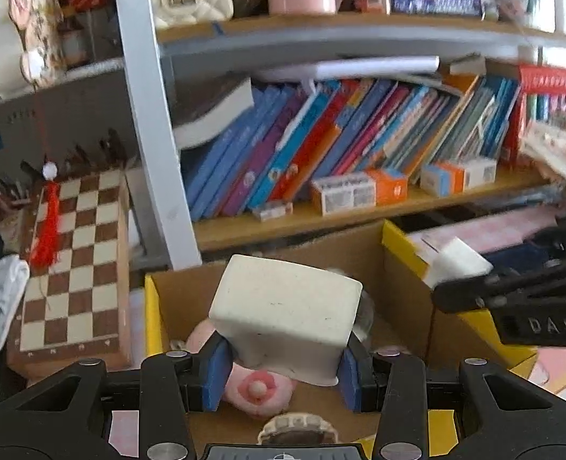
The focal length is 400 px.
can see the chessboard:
Yes
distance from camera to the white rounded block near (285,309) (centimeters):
13
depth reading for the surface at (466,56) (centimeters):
72
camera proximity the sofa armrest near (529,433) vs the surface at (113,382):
Sofa armrest not visible
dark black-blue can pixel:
Not in this picture
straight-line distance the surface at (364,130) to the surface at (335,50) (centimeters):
20
